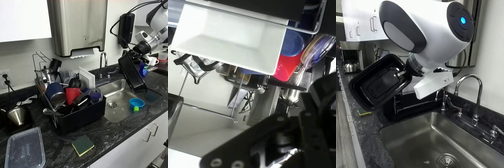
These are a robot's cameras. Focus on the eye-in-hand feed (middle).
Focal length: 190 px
1. How much distance separates the camera from the white dish at <230, 36>?
347 mm
2. Report the depth value at the spot at pixel <215, 111>.
1325 mm
3. Can you tell if the spot at pixel <297, 83> is more than 1100 mm away from the camera?
yes
4. Camera distance of the spot at pixel <245, 57>?
334 mm
5. What is the depth value of the spot at pixel <239, 56>?
335 mm
6. Between the white dish at <230, 36> and the spot at pixel <297, 83>, how far is it?
1340 mm
7. At what distance from the camera does the spot at pixel <210, 106> appear?
1201 mm
8. Depth to the spot at pixel <186, 108>, please.
930 mm
